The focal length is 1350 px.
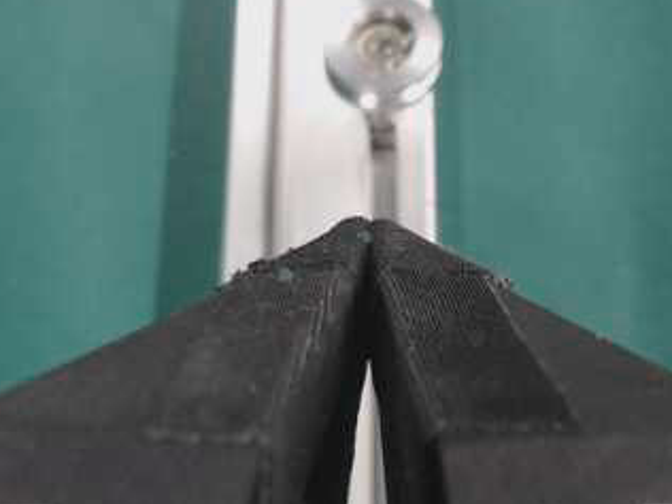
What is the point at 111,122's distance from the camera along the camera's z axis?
422 mm

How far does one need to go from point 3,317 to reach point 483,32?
0.174 meters

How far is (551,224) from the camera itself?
404mm

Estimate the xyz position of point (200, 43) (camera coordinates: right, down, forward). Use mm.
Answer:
(-43, -67, 433)

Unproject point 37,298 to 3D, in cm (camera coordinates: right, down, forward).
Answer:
(-8.7, 1.4, 39.7)

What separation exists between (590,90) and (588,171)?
29 millimetres

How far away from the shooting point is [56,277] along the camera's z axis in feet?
1.312

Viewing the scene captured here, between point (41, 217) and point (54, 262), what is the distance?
0.016 meters

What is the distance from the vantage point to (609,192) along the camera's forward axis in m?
0.408

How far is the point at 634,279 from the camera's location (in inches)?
15.59

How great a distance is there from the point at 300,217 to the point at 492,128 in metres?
0.070

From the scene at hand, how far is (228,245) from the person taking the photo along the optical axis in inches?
15.42

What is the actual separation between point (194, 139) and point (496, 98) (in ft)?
0.312

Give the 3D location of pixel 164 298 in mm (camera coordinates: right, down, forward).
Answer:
(-50, 14, 396)

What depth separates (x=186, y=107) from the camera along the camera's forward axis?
42.4 centimetres

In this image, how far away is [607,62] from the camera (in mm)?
428

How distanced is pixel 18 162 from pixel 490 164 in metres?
0.145

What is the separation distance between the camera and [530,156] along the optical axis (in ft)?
1.359
